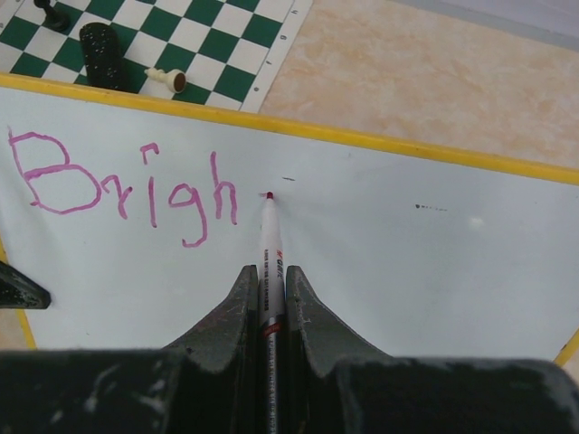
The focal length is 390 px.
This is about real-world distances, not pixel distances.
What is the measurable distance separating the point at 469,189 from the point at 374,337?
107 mm

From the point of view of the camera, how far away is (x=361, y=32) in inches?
17.62

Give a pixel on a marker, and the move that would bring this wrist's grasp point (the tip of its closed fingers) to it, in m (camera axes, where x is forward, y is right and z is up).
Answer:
[269,240], offset (0.009, -0.003, 0.012)

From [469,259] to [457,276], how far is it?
1.2 cm

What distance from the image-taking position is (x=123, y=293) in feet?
0.800

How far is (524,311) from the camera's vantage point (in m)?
0.211

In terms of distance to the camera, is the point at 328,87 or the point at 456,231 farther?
the point at 328,87

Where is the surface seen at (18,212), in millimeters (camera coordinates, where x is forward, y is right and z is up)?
(222, -156, 2)

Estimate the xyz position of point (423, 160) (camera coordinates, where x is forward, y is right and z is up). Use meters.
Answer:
(0.180, 0.062, 0.026)

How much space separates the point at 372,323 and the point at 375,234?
0.062 m

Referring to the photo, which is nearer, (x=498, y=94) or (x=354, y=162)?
(x=354, y=162)

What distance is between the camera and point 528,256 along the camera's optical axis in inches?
7.68

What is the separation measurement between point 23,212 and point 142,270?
0.243 ft

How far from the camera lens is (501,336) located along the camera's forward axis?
22.2cm

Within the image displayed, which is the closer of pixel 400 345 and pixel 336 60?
pixel 400 345

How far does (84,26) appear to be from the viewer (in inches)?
16.32

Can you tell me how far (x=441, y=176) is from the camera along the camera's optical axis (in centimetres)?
18.2

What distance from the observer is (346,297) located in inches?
8.84
